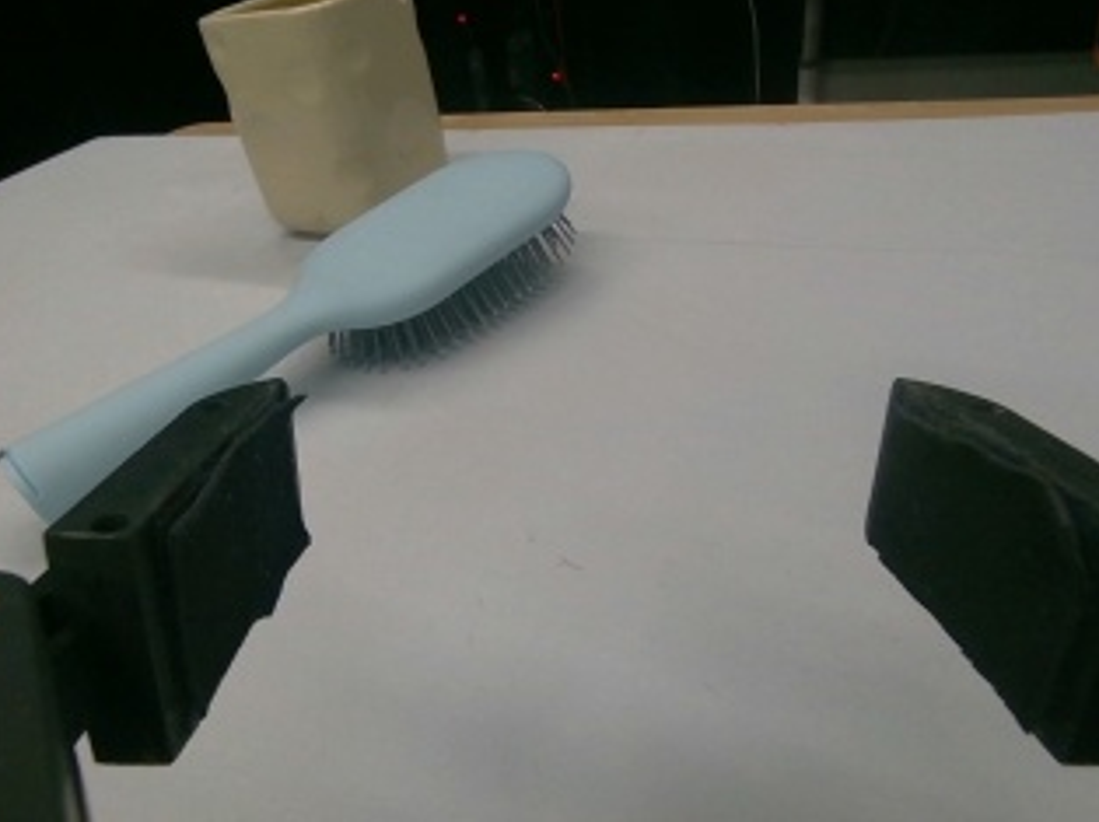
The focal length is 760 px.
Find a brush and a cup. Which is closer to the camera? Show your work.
Brush: pixel (435, 264), depth ≈ 25.8 cm
Cup: pixel (316, 54), depth ≈ 32.0 cm
Comparison: 25.8 < 32.0
Closer: brush
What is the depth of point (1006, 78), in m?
1.32
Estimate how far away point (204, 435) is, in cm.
8.3
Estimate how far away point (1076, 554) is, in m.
0.07
